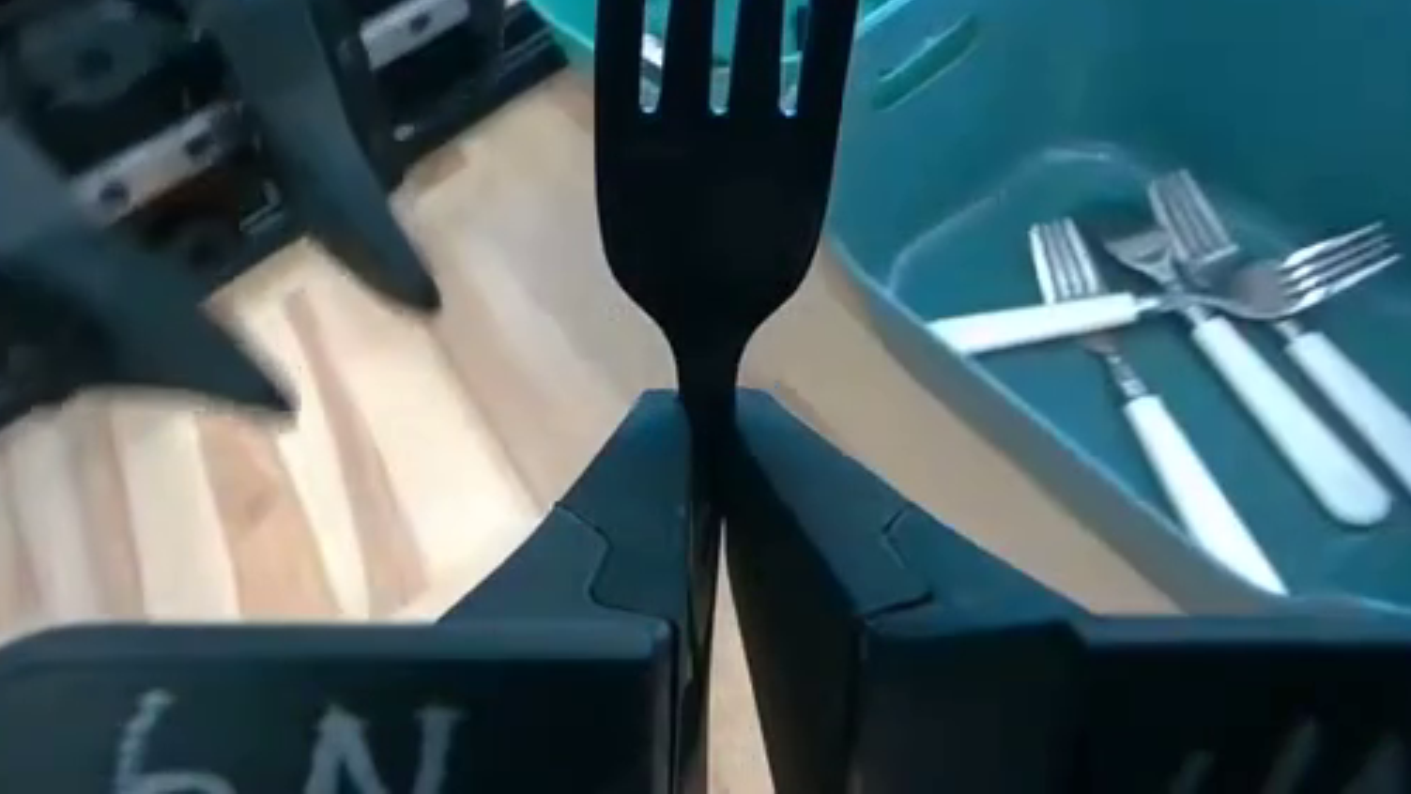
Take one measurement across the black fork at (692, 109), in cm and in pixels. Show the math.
Physical size ~ 2.6 cm
Edge pixels: (595, 101), (839, 123)
Size in pixels = sqrt((839 - 595)**2 + (123 - 101)**2) = 245 px
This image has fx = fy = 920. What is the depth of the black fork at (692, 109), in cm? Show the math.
Distance = focal length * physical size / size in pixels = 920 * 2.6 / 245 = 9.8 cm
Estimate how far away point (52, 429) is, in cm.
54.5
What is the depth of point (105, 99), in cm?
18.8
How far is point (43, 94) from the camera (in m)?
0.186
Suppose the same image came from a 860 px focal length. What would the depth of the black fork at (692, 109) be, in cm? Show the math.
Distance = focal length * physical size / size in pixels = 860 * 2.6 / 245 = 9.1 cm
